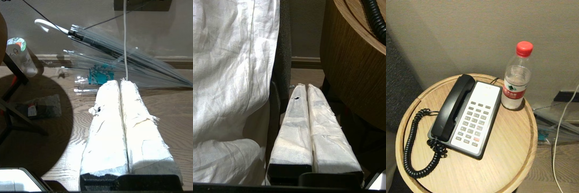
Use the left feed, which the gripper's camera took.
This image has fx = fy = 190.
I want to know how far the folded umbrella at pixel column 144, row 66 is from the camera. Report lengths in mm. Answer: 707 mm
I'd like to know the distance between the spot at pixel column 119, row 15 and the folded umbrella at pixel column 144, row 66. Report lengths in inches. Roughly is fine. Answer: 8 in
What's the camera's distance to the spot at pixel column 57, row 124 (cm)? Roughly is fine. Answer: 78 cm
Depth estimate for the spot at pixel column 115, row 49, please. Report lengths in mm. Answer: 656 mm
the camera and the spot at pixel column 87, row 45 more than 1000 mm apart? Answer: No
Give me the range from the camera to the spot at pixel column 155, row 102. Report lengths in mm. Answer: 800 mm
